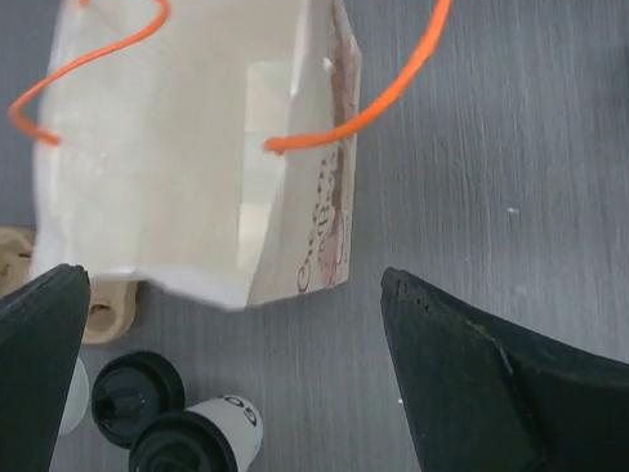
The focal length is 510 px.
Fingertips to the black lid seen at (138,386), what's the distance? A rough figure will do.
37 cm.

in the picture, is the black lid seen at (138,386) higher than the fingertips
No.

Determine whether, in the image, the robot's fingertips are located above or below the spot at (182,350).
Above.

